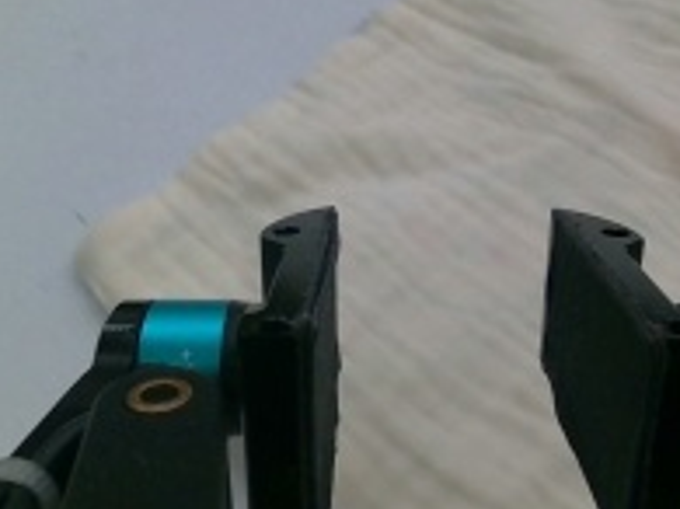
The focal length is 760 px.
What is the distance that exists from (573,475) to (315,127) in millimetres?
124

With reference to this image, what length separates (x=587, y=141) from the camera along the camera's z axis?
0.728 feet

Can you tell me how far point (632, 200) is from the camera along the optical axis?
20.8cm

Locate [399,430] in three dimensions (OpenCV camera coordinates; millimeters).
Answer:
(14, 40, 174)

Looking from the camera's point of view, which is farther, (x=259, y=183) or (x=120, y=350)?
(x=259, y=183)

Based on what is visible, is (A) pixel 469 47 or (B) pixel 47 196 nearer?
(B) pixel 47 196

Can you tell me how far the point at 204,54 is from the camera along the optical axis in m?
0.25

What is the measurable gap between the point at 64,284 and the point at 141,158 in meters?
0.05

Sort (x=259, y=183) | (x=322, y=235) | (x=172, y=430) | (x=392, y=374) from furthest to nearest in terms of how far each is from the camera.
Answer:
(x=259, y=183)
(x=392, y=374)
(x=322, y=235)
(x=172, y=430)

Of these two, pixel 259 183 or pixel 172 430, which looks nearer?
pixel 172 430

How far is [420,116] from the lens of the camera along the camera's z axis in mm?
232

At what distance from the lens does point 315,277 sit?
0.09 m

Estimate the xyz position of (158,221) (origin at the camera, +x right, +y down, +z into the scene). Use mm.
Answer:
(-50, -9, 213)

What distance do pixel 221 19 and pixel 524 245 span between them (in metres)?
0.14

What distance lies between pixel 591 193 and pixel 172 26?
152 mm

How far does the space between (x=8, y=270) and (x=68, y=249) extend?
16 mm

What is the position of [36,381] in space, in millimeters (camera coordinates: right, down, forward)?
(-73, 31, 186)

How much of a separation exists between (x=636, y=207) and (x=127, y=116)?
0.508ft

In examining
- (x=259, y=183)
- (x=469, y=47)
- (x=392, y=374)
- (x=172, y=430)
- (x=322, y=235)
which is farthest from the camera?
(x=469, y=47)

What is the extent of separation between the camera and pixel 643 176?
0.21 m

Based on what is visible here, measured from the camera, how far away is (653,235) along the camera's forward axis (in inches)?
7.90

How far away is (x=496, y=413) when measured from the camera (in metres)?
0.17

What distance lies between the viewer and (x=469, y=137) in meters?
0.23
